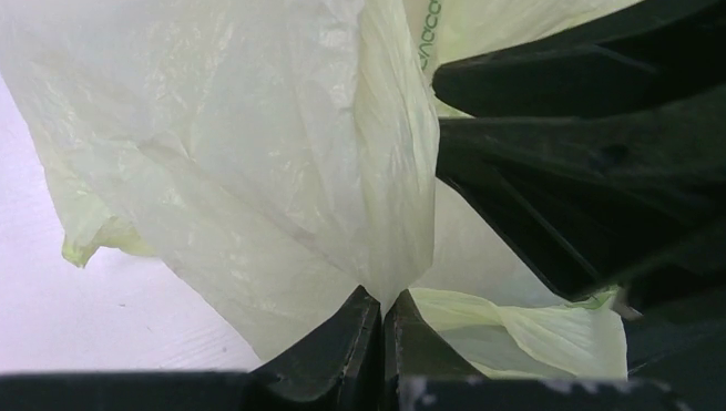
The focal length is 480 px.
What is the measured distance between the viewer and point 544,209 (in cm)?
13.5

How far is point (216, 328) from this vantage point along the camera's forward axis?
11.86 inches

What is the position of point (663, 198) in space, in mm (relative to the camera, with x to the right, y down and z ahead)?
(63, -1, 96)

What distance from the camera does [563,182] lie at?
122 millimetres

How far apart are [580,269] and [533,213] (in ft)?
0.075

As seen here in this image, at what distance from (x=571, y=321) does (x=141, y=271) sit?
256mm

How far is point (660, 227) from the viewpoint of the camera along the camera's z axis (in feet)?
0.346

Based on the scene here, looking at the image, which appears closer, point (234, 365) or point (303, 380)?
point (303, 380)

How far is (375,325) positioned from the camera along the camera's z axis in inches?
4.28

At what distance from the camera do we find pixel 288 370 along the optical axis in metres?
0.078

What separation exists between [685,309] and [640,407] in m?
0.110

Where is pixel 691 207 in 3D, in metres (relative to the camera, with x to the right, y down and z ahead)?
(0.067, 0.000, 0.092)

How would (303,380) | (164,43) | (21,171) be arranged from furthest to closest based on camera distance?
(21,171)
(164,43)
(303,380)

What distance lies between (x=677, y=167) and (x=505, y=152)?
0.047 m

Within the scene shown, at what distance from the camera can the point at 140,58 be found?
0.220 metres

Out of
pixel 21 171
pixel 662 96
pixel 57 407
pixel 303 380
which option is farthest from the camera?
pixel 21 171

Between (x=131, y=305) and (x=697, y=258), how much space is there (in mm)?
294

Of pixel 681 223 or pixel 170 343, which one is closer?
pixel 681 223

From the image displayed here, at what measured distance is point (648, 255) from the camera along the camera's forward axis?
10.9cm

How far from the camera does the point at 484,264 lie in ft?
1.030

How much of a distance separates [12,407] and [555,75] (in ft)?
0.466

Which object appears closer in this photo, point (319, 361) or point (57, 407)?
point (57, 407)

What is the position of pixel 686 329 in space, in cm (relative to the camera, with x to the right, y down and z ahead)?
(24.7, 9.4, 34.0)
